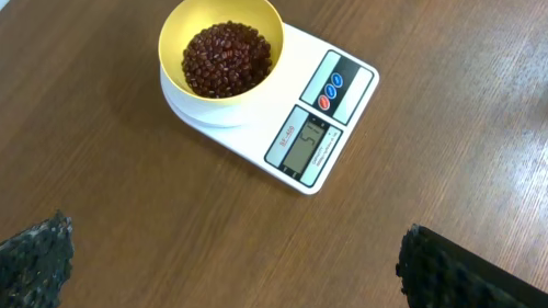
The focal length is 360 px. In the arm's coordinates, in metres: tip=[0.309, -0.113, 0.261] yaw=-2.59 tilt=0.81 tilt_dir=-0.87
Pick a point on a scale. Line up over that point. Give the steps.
Scale: at (286, 130)
Where the gripper would land: (282, 244)
Offset right in the image ≈ 0.008 m
Offset up in the image ≈ 0.109 m
Image right, in the arm's axes = (cos(yaw), sin(yaw)) = (cos(-2.59), sin(-2.59)) = (-0.852, -0.524)
Image up, in the arm's axes = (-sin(yaw), cos(yaw)) = (0.524, -0.852)
Move = offset right × image right + offset up × image up = 0.008 × (-0.852, -0.524) + 0.109 × (0.524, -0.852) = (0.050, -0.097) m
New position = tip + move = (0.309, -0.113) + (0.050, -0.097) = (0.359, -0.210) m
Length of the move = √(0.050² + (-0.097)²) = 0.109 m
Lined up before moving (within 0.02 m)? 0.109 ≥ 0.02, so no
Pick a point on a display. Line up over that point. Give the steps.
Display: at (308, 139)
Where the gripper would land: (282, 244)
Offset right in the image ≈ 0.030 m
Offset up in the image ≈ 0.100 m
Image right, in the arm's axes = (cos(yaw), sin(yaw)) = (cos(-2.59), sin(-2.59)) = (-0.852, -0.524)
Image up, in the arm's axes = (-sin(yaw), cos(yaw)) = (0.524, -0.852)
Move = offset right × image right + offset up × image up = 0.030 × (-0.852, -0.524) + 0.100 × (0.524, -0.852) = (0.027, -0.101) m
New position = tip + move = (0.309, -0.113) + (0.027, -0.101) = (0.336, -0.214) m
Length of the move = √(0.027² + (-0.101)²) = 0.105 m
Lined up before moving (within 0.02 m)? 0.105 ≥ 0.02, so no
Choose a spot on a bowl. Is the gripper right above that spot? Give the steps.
Bowl: at (223, 4)
Where the gripper would land: (282, 244)
Offset right in the image ≈ -0.049 m
Offset up in the image ≈ 0.227 m
Image right, in the arm's axes = (cos(yaw), sin(yaw)) = (cos(-2.59), sin(-2.59)) = (-0.852, -0.524)
Image up, in the arm's axes = (-sin(yaw), cos(yaw)) = (0.524, -0.852)
Move = offset right × image right + offset up × image up = -0.049 × (-0.852, -0.524) + 0.227 × (0.524, -0.852) = (0.161, -0.168) m
New position = tip + move = (0.309, -0.113) + (0.161, -0.168) = (0.470, -0.281) m
Length of the move = √(0.161² + (-0.168)²) = 0.233 m
Lined up (within 0.02 m)? 0.233 ≥ 0.02, so no
